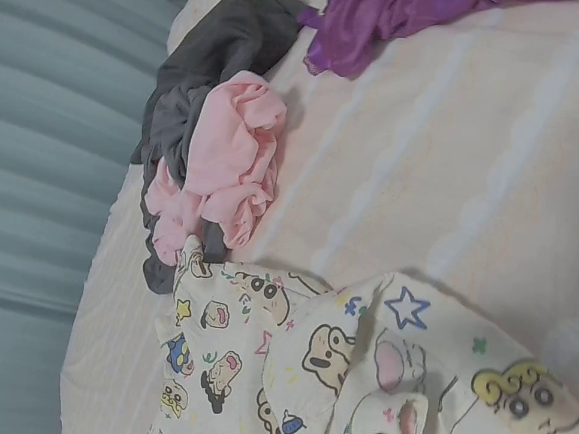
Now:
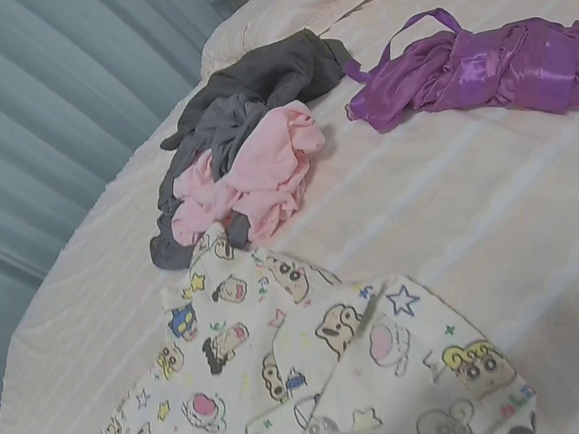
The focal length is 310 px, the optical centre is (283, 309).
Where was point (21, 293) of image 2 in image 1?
[59, 330]
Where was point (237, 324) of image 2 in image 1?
[228, 352]
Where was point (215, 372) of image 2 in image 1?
[216, 410]
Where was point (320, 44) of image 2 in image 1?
[264, 0]
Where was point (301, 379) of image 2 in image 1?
[298, 422]
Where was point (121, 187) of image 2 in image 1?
[121, 207]
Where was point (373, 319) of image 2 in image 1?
[375, 336]
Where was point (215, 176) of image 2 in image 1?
[178, 183]
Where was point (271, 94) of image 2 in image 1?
[221, 72]
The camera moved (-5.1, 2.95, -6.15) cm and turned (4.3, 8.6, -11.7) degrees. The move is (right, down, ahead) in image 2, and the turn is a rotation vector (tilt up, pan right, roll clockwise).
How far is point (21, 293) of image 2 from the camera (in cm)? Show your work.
Same point in image 1: (59, 330)
Lens distortion: too large to triangulate
Depth ≈ 137.5 cm
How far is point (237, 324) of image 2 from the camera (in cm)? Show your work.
Same point in image 1: (228, 352)
Lens distortion: small
Corrected for the turn = (228, 352) rotated by (-4.3, -8.6, 11.7) degrees = (167, 360)
Parallax in x = 167 − 237 = -70 px
Pixels from centre = 167 − 283 = -116 px
Depth = (focal length × move right − pixels from centre × move ahead) ÷ parallax = (310 × (-5.1) − (-116) × (-6.15)) ÷ (-70) = (-1581 − 713.4) ÷ (-70) = -2294.4 ÷ (-70) = 32.8 cm
